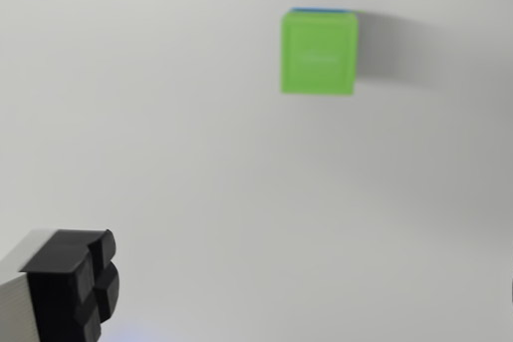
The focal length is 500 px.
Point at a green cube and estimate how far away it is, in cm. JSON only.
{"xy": [320, 38], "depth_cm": 35.4}
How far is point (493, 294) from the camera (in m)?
0.530
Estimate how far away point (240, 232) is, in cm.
51.2
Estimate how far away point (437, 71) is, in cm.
46.4
